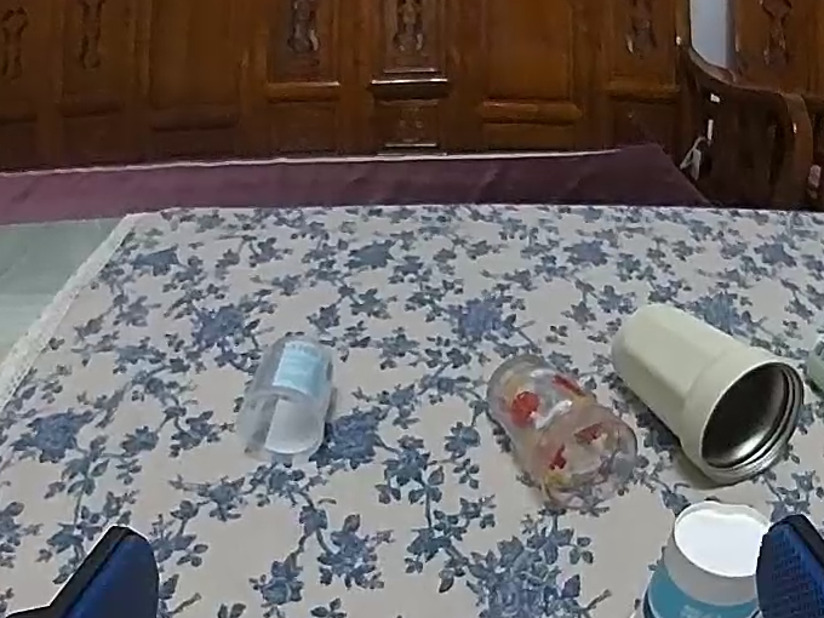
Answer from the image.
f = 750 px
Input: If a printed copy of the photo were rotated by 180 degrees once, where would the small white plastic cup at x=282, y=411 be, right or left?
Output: right
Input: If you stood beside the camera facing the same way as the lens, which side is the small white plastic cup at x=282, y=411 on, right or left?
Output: left
